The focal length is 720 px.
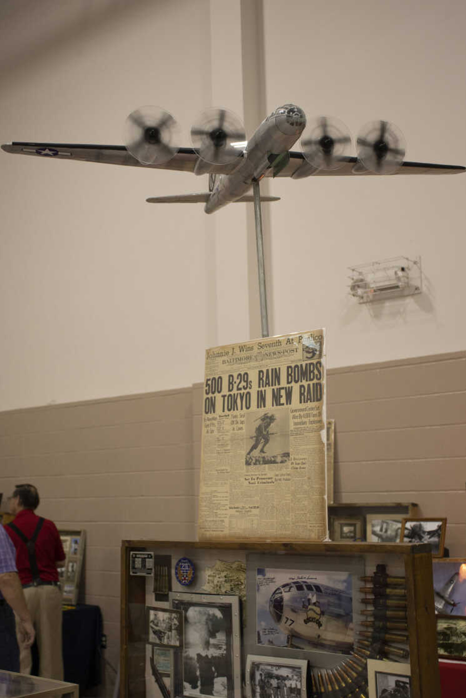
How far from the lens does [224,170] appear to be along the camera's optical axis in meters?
2.70

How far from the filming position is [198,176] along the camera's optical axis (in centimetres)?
605

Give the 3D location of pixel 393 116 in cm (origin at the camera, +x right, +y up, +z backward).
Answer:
(109, 158, -487)

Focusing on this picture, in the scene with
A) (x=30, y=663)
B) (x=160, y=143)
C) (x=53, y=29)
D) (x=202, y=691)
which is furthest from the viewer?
(x=53, y=29)

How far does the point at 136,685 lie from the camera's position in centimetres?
225

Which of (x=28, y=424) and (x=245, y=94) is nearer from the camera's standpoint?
(x=245, y=94)

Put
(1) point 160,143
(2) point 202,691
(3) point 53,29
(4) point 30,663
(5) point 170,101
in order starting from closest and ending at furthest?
1. (2) point 202,691
2. (1) point 160,143
3. (4) point 30,663
4. (5) point 170,101
5. (3) point 53,29

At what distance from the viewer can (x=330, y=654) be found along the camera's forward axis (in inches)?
74.9

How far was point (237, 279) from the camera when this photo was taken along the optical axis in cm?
546

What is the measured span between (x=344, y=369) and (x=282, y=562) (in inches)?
112

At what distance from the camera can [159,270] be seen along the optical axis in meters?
6.13

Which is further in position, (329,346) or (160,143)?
(329,346)

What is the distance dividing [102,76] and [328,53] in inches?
101

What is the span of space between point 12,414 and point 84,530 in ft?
4.94

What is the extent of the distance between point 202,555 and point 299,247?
11.1 ft

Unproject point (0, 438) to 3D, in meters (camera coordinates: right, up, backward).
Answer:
(-2.27, -0.87, -7.02)

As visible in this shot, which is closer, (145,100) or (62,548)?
(62,548)

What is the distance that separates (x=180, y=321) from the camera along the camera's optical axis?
593cm

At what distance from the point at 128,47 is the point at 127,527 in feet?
14.2

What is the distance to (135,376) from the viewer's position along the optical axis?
615cm

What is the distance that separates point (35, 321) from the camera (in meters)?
7.03

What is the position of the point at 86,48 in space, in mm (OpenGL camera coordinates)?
(-1454, 2979, -7084)

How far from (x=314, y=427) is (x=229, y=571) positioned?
50 centimetres
